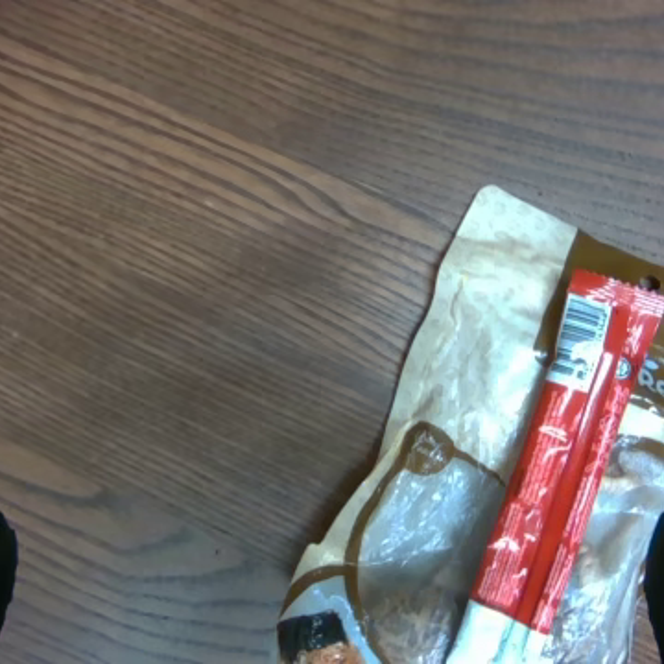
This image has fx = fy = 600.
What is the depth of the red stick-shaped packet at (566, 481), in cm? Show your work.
True span ≈ 2.8 cm
Edges: (516, 465), (597, 492)
Apparent span = √((597 − 516)² + (492 − 465)²) = 85 px
Distance from the camera = focal length × true span / apparent span = 600 × 2.8 / 85 = 19.8 cm
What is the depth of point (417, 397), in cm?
24.2
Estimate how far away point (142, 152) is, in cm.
26.0
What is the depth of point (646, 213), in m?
0.247
